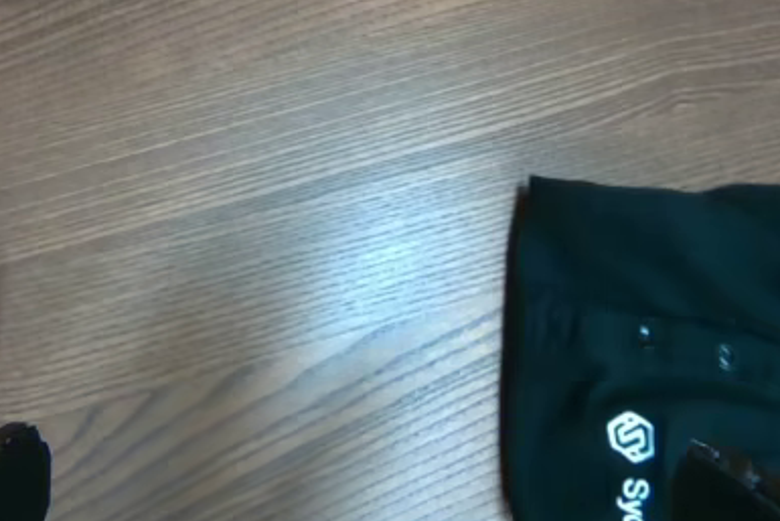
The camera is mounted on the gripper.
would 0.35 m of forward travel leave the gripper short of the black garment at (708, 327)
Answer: no
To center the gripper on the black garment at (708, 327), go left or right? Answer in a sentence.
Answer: Relative to the end effector, the black garment at (708, 327) falls on the right.
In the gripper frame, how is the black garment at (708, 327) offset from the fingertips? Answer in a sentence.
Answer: In the gripper's frame, the offset from the fingertips to the black garment at (708, 327) is 0.190 m right, 0.136 m down and 0.231 m forward.
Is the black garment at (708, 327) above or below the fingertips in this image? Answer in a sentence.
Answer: In the image, the black garment at (708, 327) is above the fingertips.
